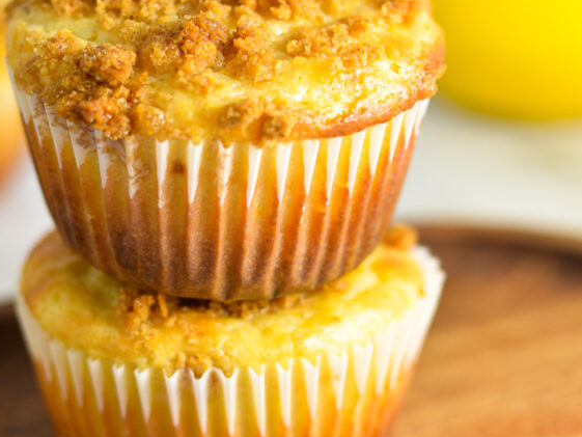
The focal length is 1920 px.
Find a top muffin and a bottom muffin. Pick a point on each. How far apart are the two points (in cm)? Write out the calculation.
Top muffin: pixel (225, 39), depth ~ 30.5 cm
Bottom muffin: pixel (225, 382), depth ~ 31.9 cm
Difference across the image ~ 5.6 cm
Depth difference = 31.9 - 30.5 = 1.4 cm
Straight-line distance = sqrt(difference across the image**2 + depth difference**2) = sqrt(5.6**2 + 1.4**2) = 5.8 cm
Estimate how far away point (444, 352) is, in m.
0.390
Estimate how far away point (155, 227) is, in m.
0.311
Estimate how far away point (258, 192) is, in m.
0.308
